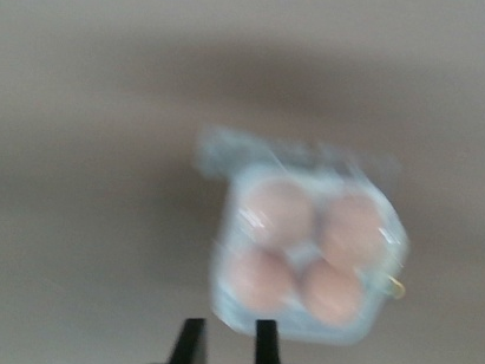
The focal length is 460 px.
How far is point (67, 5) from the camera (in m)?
0.249
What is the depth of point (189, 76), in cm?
27.2
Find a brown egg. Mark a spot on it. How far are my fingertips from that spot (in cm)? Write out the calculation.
Where the fingertips would meet: at (229, 347), depth ≈ 16.4 cm
Brown egg: at (332, 292), depth ≈ 29.0 cm
Forward = object depth − fingertip depth = 29.0 − 16.4 = 12.6 cm
Right of the fingertips ≈ 5.7 cm
Down from the fingertips ≈ 1.3 cm
Total distance = √(forward² + right² + down²) = √(12.6² + 5.7² + 1.3²) = 13.9 cm
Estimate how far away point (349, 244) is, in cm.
28.1
